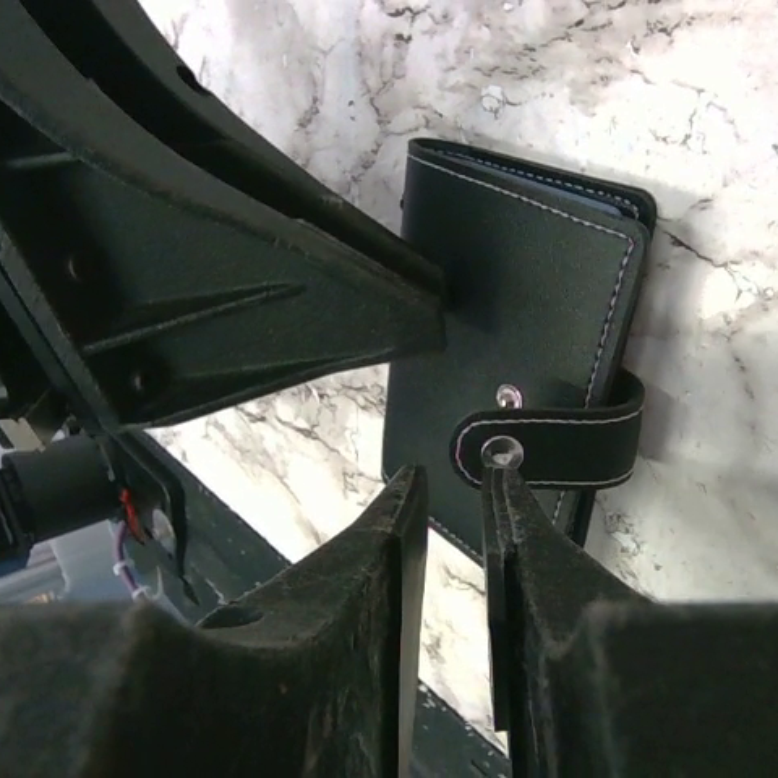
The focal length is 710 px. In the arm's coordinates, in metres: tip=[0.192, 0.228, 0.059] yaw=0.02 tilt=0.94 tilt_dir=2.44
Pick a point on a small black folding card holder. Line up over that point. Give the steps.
Small black folding card holder: pixel (529, 230)
Spot straight below the gripper: (475, 473)
Gap right in the picture ≈ -0.010 m (measured in the arm's xy plane; from this camera angle, the point appears right of the landing spot)
Gap up in the picture ≈ 0.049 m
Picture right, in the arm's axes = (cos(yaw), sin(yaw)) = (cos(0.02), sin(0.02)) = (1.000, 0.020)
Picture up, in the arm's axes = (-sin(yaw), cos(yaw)) = (-0.020, 1.000)
Move = gap right * picture right + gap up * picture up = -0.010 * (1.000, 0.020) + 0.049 * (-0.020, 1.000) = (-0.011, 0.049) m
Goal = tip + move = (0.192, 0.228) + (-0.011, 0.049) = (0.181, 0.277) m
Length of the move = sqrt((-0.011)^2 + 0.049^2) = 0.050 m
Lined up before the move (within 0.02 m)? 0.050 >= 0.02, so no
